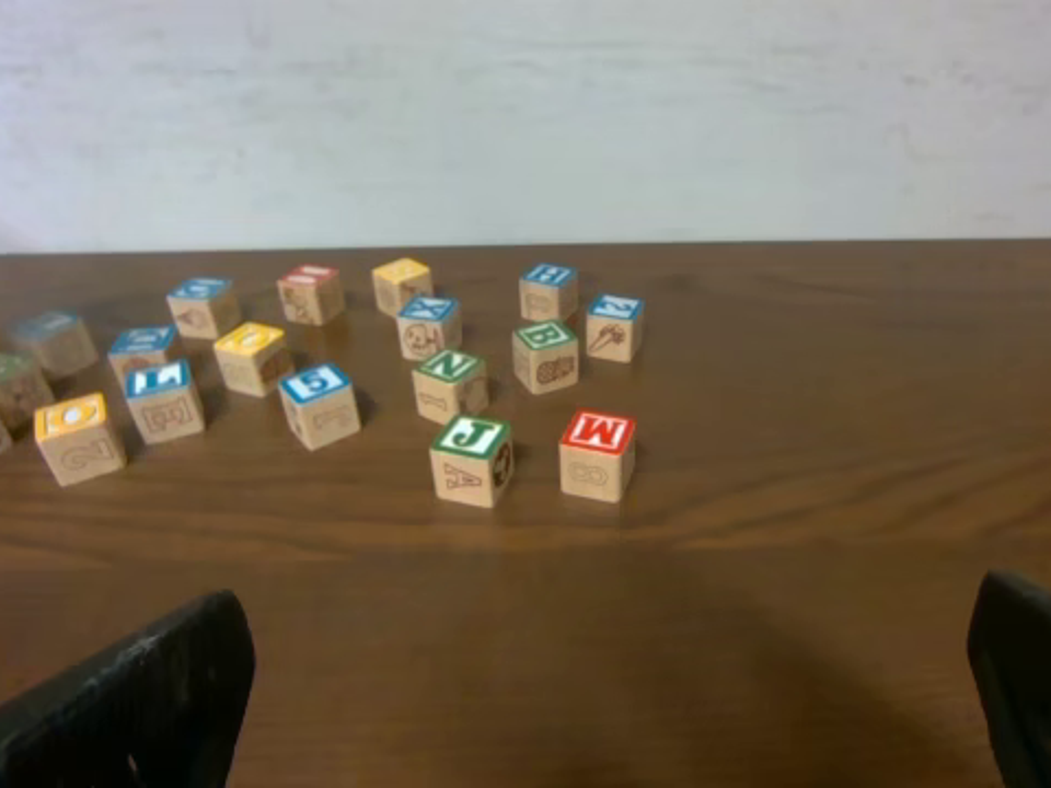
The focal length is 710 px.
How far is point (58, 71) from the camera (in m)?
0.52
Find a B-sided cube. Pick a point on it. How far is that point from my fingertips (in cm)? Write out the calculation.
Where the fingertips would meet: pixel (593, 651), depth ≈ 9.5 cm
B-sided cube: pixel (474, 449), depth ≈ 32.7 cm
Forward = object depth − fingertip depth = 32.7 − 9.5 = 23.2 cm
Right of the fingertips ≈ -5.5 cm
Down from the fingertips ≈ -0.7 cm
Distance = √(forward² + right² + down²) = √(23.2² + (-5.5)² + (-0.7)²) = 23.9 cm
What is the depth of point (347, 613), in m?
0.29
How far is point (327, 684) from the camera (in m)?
0.26
